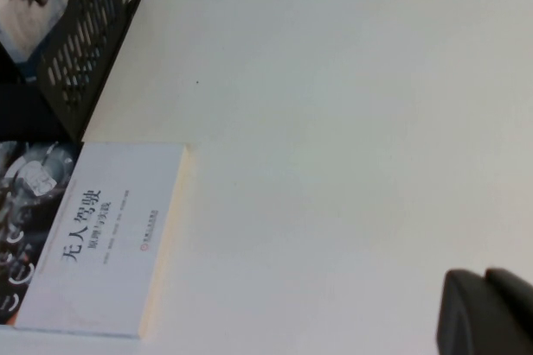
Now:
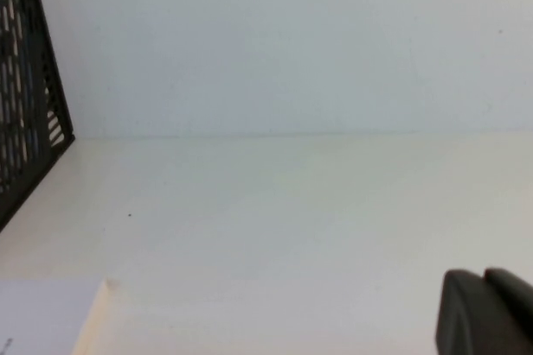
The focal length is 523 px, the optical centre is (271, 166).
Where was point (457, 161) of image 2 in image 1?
[493, 27]
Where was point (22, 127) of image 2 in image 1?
out of view
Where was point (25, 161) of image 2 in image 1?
[106, 28]
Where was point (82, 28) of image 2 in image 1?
out of view
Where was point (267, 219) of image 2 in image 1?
[311, 90]
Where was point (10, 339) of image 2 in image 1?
[127, 191]
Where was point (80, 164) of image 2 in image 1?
[151, 25]
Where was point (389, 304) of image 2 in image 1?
[401, 173]
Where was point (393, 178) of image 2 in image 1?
[428, 47]
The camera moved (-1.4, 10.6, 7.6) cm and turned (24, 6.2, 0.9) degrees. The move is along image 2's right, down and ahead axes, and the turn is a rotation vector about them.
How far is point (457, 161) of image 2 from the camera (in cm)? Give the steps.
Match in image 1: (493, 27)
Lens distortion: small
Corrected for the turn = (493, 27) rotated by (-24, -6.2, -0.9) degrees = (424, 248)
Parallax in y = 248 - 161 = 87 px
Pixels from centre = 248 - 166 = 82 px
Depth = (focal length × move down - pixels from centre × move ahead) / parallax = (523 × 10.6 - 82 × 7.6) / 87 = (5543.8 - 623.2) / 87 = 4920.6 / 87 = 56.6 cm
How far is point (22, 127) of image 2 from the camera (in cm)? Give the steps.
Match in image 1: out of view, so can't triangulate
Depth ≈ 51.6 cm
